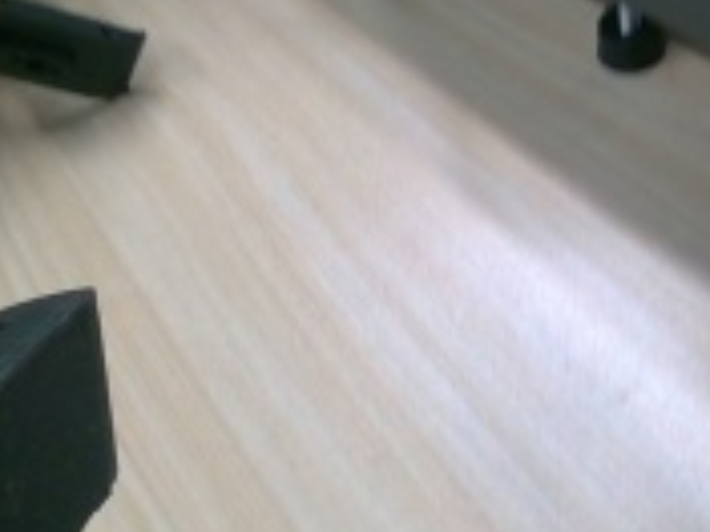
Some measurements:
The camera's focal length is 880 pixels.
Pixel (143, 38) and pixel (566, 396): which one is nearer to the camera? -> Pixel (566, 396) is closer to the camera.
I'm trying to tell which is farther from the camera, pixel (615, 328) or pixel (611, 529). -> My answer is pixel (615, 328).
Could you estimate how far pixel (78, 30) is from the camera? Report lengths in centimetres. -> Somewhere near 23.9 cm.
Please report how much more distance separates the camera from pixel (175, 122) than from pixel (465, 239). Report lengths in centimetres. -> It's 5.3 cm farther away.
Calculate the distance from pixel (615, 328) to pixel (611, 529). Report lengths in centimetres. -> Somewhere around 4.0 cm.
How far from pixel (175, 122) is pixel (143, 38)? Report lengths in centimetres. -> 2.5 cm or so.
